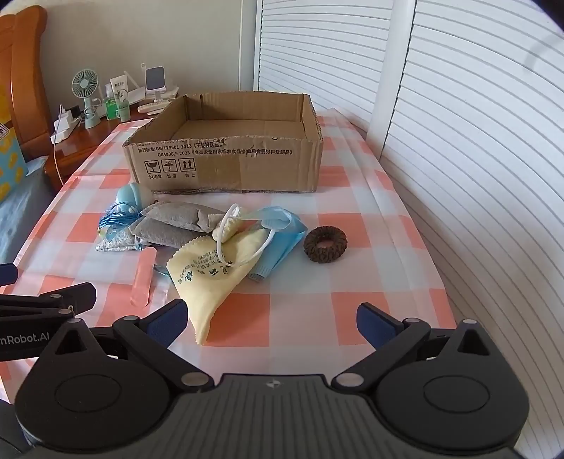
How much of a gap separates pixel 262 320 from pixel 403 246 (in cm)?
18.3

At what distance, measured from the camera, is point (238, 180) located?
32.6 centimetres

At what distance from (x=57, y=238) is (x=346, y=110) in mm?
650

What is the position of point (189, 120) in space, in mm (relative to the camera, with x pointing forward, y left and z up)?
(493, 175, 257)

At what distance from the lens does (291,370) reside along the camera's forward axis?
0.189 metres

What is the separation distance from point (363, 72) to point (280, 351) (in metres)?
0.570

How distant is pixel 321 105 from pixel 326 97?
3.4 cm

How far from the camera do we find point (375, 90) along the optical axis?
1.511 ft

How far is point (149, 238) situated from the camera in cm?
25.1

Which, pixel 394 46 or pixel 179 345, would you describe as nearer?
pixel 179 345

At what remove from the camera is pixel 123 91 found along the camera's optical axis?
621mm

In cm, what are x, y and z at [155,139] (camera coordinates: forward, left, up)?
(36.8, 18.7, 16.4)

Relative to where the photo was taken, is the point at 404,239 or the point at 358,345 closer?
the point at 358,345

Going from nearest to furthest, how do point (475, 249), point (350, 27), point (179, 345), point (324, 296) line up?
point (179, 345)
point (324, 296)
point (475, 249)
point (350, 27)

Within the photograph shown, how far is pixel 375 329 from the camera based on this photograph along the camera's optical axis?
0.107 meters

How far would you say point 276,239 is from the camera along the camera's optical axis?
270 millimetres

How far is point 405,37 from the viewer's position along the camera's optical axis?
30.1 cm

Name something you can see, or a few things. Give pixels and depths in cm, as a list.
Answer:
- tangled yellow cloth (208, 272): 23.2 cm
- empty cardboard box (226, 166): 31.0 cm
- brown scrunchie (325, 244): 27.7 cm
